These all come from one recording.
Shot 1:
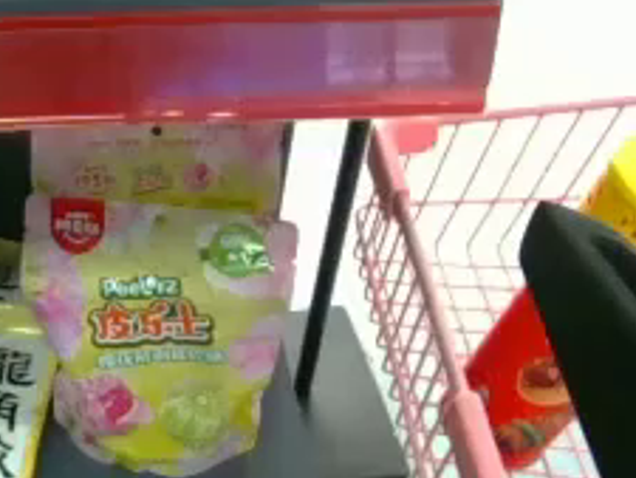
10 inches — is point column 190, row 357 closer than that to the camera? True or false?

false

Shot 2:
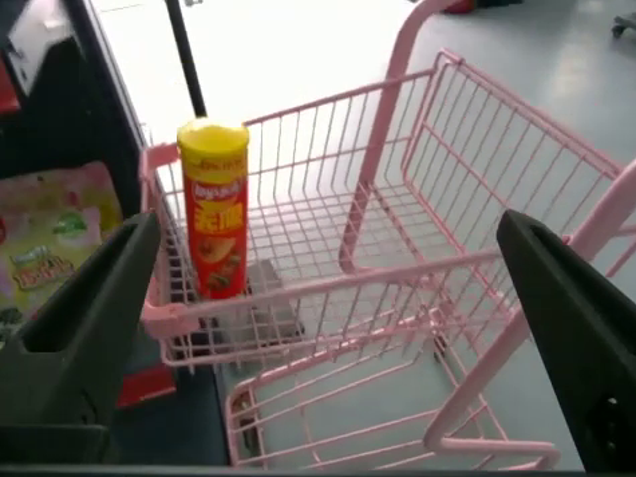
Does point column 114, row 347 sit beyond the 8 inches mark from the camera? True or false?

false

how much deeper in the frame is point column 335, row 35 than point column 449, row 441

83.3 inches

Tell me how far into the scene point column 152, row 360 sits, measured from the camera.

23.1 inches

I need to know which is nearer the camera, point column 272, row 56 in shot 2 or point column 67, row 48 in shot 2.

point column 67, row 48 in shot 2

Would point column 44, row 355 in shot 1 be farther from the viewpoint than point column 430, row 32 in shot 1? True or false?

true

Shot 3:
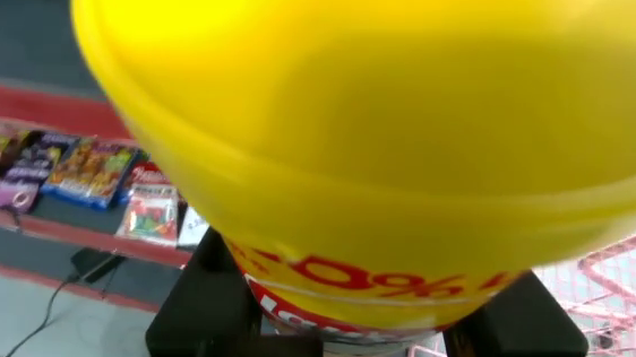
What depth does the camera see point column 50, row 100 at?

14.3 inches

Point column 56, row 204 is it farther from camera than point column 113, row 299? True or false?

false

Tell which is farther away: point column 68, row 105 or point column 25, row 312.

point column 25, row 312

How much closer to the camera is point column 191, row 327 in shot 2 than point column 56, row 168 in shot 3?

16.5 inches

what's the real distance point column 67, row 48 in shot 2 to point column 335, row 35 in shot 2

96.8 inches

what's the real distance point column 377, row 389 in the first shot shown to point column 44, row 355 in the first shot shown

28.4 inches

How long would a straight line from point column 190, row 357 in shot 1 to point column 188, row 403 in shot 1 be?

1.6 inches

